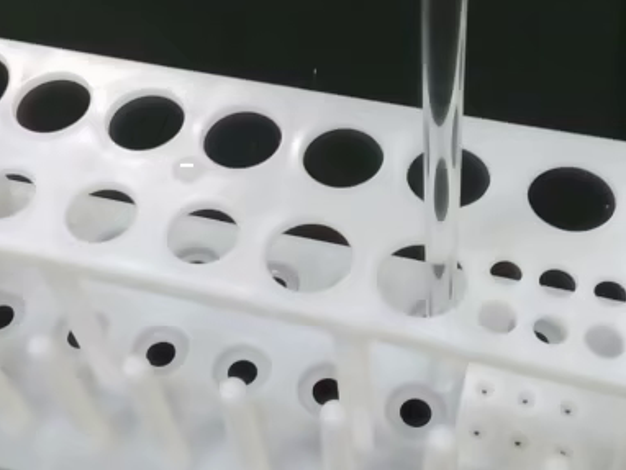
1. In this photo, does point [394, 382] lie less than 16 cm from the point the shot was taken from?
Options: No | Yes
No
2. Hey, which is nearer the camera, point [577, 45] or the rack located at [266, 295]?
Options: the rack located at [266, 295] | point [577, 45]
the rack located at [266, 295]
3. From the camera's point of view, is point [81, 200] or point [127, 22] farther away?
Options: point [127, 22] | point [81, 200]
point [127, 22]
